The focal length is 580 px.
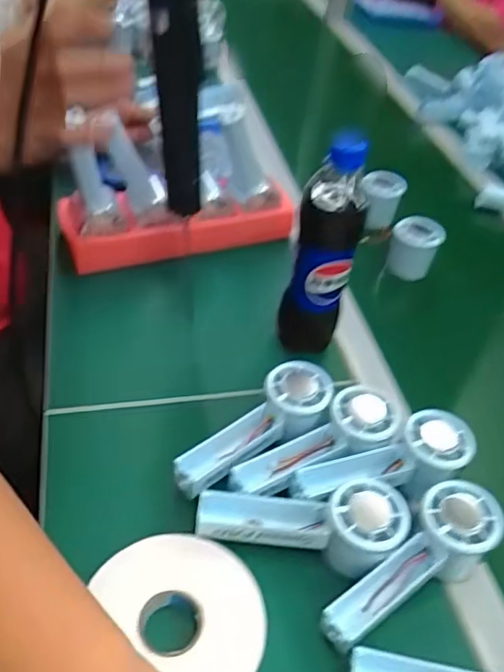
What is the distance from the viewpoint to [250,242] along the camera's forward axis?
0.753 meters

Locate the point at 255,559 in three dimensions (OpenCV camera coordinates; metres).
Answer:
(0.003, 0.174, 0.448)

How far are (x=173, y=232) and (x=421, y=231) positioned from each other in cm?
30.8

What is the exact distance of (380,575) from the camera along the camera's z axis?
428mm

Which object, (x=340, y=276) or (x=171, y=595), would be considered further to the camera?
(x=340, y=276)

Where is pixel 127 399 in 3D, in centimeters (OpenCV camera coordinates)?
(-11.6, 5.9, 54.2)

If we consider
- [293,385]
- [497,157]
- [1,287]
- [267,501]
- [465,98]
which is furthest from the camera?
[465,98]

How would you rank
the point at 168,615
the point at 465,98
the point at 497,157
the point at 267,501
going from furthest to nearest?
the point at 465,98
the point at 497,157
the point at 267,501
the point at 168,615

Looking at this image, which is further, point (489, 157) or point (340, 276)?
point (489, 157)

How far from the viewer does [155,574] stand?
409 mm

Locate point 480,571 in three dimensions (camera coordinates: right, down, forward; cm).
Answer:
(17.7, 18.2, 44.4)

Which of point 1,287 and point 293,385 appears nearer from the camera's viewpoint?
point 293,385

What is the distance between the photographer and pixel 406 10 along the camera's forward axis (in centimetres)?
174.0

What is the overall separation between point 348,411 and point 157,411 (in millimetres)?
188

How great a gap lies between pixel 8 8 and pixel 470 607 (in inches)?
45.13

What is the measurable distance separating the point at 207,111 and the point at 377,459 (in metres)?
0.700

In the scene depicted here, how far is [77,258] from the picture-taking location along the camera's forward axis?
67.9cm

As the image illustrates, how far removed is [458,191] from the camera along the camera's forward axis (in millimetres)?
1184

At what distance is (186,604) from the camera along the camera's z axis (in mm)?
400

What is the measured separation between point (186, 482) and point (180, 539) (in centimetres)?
4.6

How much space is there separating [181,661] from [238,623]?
43mm

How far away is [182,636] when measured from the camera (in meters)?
0.386

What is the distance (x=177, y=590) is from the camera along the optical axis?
1.319 feet
